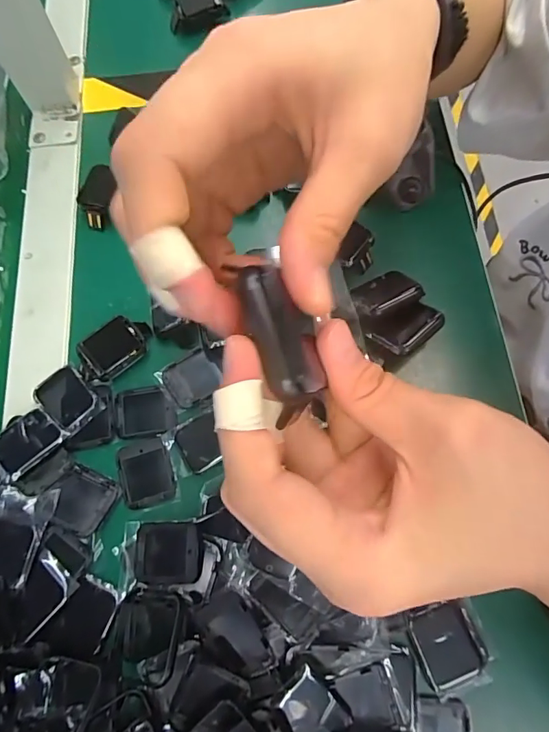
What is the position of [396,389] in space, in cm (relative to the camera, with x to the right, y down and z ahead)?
(3.8, 0.7, 13.6)

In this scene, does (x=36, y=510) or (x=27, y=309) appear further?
(x=27, y=309)

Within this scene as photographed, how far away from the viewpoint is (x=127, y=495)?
273 mm

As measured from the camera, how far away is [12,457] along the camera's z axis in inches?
10.45

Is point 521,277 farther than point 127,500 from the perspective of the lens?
Yes

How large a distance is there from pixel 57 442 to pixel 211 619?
0.462 feet

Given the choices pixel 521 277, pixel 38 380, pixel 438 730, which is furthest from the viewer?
pixel 521 277

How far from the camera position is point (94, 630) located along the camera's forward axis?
249mm

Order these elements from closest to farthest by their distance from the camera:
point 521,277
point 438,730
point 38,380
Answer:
1. point 438,730
2. point 38,380
3. point 521,277

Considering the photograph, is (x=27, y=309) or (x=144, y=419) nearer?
(x=144, y=419)

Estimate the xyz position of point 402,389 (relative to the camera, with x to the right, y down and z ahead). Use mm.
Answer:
(40, 7, 136)

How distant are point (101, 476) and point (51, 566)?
55 mm

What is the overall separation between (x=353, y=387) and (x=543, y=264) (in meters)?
0.253

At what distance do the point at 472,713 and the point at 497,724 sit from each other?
1.3 centimetres

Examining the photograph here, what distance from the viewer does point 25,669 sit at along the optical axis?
0.768 ft

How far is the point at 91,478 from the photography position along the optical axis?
0.903 feet

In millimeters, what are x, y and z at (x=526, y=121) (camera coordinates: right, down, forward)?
(155, -150, 270)

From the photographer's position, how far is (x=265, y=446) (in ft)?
0.383

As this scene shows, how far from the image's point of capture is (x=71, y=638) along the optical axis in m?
0.245

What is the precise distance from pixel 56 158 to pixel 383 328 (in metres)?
0.296

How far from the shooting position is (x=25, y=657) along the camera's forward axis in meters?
0.236

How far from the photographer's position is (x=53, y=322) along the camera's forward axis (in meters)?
0.314

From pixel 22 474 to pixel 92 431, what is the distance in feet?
0.150
